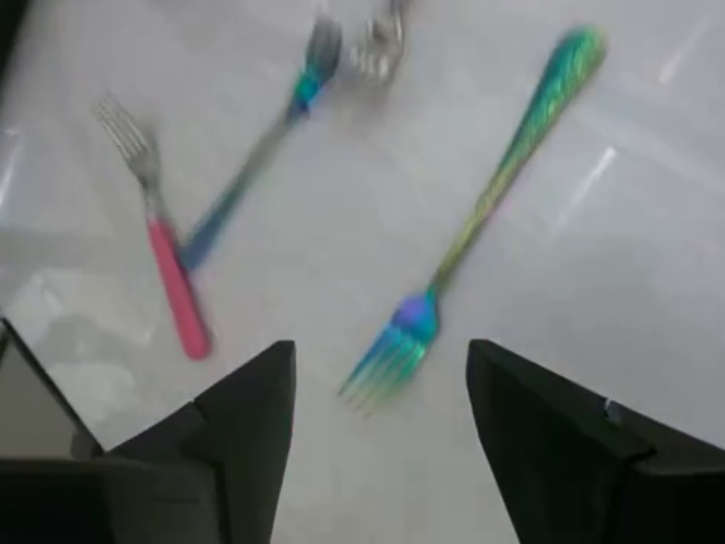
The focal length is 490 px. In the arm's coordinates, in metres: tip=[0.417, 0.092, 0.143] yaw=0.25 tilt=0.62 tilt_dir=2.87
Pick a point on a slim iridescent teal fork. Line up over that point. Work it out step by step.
Slim iridescent teal fork: at (473, 225)
Going straight down, the gripper lands at: (512, 298)
Gap right in the picture ≈ -0.019 m
Gap up in the picture ≈ 0.035 m
Picture right, in the arm's axes = (cos(yaw), sin(yaw)) = (cos(0.25), sin(0.25)) = (0.969, 0.247)
Picture up, in the arm's axes = (-sin(yaw), cos(yaw)) = (-0.247, 0.969)
Move = gap right × picture right + gap up × picture up = -0.019 × (0.969, 0.247) + 0.035 × (-0.247, 0.969) = (-0.027, 0.029) m
New position = tip + move = (0.417, 0.092) + (-0.027, 0.029) = (0.390, 0.121) m
Length of the move = √((-0.027)² + 0.029²) = 0.040 m
Lined up before the move (within 0.02 m)? 0.040 ≥ 0.02, so no
